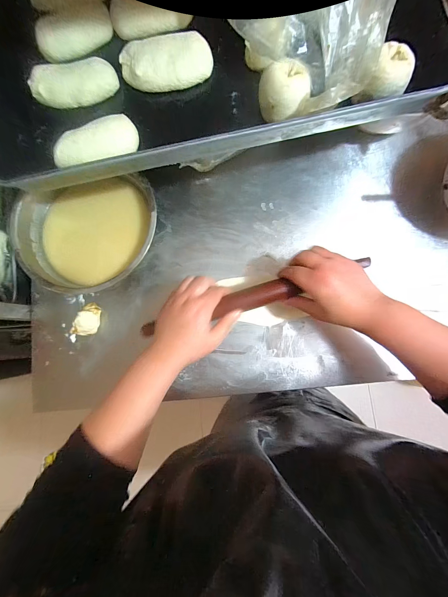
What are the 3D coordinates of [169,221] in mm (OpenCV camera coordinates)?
(-97, -138, 460)

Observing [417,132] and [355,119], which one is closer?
[355,119]

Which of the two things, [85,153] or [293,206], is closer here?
[85,153]

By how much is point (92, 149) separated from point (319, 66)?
30.8cm

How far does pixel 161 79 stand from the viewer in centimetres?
35.7

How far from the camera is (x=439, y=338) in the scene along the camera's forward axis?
26.5cm

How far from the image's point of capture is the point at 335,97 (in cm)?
28.1

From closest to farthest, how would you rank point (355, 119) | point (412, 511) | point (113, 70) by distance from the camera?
1. point (412, 511)
2. point (355, 119)
3. point (113, 70)

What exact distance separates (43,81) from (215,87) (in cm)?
23.8

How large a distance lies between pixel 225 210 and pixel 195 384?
305 mm

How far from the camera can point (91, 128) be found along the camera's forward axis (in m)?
0.34

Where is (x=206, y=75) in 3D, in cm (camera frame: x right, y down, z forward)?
(-2.4, -31.8, 36.6)

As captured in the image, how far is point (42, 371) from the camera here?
440 millimetres

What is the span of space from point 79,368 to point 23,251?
20.5 cm

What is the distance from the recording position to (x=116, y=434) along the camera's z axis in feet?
0.91

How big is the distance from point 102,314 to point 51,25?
0.43m

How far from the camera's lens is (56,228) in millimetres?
431

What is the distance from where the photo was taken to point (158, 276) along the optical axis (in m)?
0.46

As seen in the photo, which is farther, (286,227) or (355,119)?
(286,227)

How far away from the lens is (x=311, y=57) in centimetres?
32.2

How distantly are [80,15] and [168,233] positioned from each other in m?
0.33

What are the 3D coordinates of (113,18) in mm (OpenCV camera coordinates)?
(-163, -416, 380)

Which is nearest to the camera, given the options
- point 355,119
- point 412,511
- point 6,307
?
point 412,511
